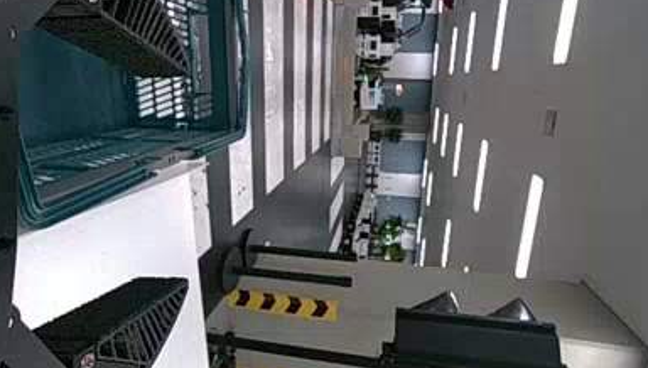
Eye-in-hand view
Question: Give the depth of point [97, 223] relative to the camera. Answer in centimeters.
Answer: 43.3 centimeters.

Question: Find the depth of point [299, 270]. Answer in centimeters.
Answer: 321.1 centimeters.

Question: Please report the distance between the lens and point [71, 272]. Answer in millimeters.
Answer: 405 millimeters.

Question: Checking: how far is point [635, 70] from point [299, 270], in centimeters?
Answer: 289.2 centimeters.

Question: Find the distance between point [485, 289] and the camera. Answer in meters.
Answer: 2.814 meters.

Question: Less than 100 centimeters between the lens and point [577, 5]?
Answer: No.

